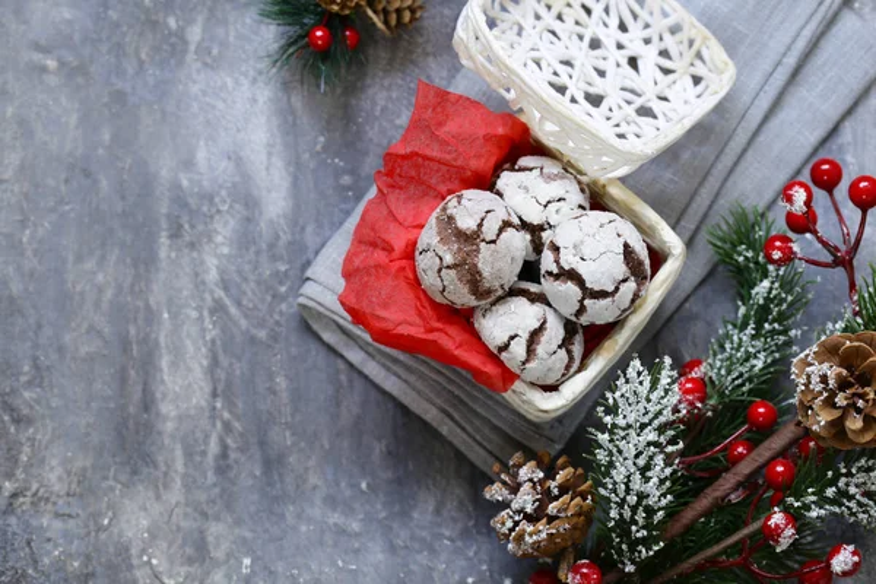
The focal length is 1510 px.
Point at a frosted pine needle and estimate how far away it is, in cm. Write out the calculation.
Position in the image: (637, 460)
Edges: (628, 571), (638, 359)
Span in the image = √((638 - 628)² + (571 - 359)²) = 212 px
Real span ≈ 9.1 cm
Distance from the camera = focal length × real span / span in the image = 1510 × 9.1 / 212 = 64.8 cm
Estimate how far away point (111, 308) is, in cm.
73.3
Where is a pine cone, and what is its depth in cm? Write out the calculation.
Position in the image: (542, 505)
Edges: (494, 467), (583, 539)
Span in the image = √((583 - 494)² + (539 - 467)²) = 114 px
Real span ≈ 5.0 cm
Distance from the camera = focal length × real span / span in the image = 1510 × 5.0 / 114 = 66.2 cm
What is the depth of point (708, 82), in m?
0.689
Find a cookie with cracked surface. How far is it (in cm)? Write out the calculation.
Position in the image: (470, 250)
Edges: (443, 302), (497, 197)
Span in the image = √((497 - 443)² + (302 - 197)²) = 118 px
Real span ≈ 5.0 cm
Distance from the camera = focal length × real span / span in the image = 1510 × 5.0 / 118 = 64.0 cm
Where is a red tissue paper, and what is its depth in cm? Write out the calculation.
Position in the image: (405, 210)
Edges: (416, 354), (446, 91)
Span in the image = √((446 - 416)² + (354 - 91)²) = 265 px
Real span ≈ 11.7 cm
Distance from the camera = focal length × real span / span in the image = 1510 × 11.7 / 265 = 66.7 cm
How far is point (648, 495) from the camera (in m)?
0.648
